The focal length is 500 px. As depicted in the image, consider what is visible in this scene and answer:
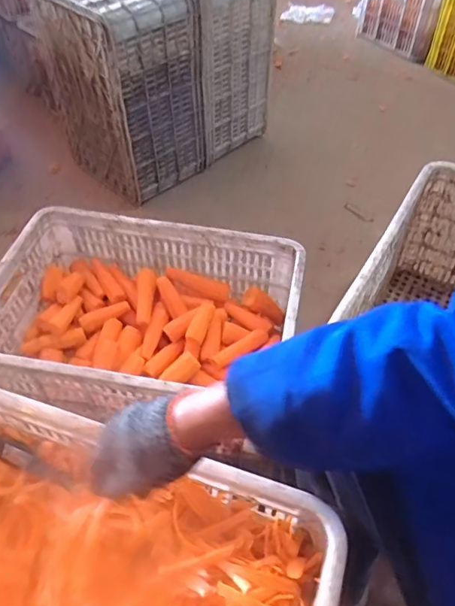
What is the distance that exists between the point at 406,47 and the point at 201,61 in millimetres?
1590

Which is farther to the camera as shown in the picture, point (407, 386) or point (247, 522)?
point (247, 522)

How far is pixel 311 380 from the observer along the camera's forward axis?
371 millimetres

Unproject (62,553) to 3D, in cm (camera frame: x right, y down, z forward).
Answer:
(-19.8, 30.0, 60.5)

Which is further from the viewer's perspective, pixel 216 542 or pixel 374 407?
pixel 216 542

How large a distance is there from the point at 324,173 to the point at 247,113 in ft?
1.04

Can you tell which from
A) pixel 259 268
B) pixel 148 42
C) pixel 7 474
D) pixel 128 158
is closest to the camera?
pixel 7 474

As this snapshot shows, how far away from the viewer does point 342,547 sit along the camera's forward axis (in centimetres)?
53.9

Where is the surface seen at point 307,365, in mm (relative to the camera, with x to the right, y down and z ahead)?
(61, 48, 382)

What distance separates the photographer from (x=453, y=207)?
107.2 cm

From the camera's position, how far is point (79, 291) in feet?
3.26

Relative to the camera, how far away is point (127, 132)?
4.322 ft

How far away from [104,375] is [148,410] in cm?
30.5

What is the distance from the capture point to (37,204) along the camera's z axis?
172.7cm

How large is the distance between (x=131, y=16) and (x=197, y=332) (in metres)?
0.78

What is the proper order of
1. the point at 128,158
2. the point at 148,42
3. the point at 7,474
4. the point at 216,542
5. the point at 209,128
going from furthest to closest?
the point at 209,128, the point at 128,158, the point at 148,42, the point at 7,474, the point at 216,542

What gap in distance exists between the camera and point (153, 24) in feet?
3.96

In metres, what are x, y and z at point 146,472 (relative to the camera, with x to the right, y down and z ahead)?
(-0.069, 0.144, 0.426)

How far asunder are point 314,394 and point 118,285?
2.301 ft

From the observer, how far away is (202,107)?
143.6 centimetres

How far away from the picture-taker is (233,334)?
3.128 feet

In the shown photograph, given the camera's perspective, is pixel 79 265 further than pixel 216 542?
Yes

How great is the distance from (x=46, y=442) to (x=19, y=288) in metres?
0.35
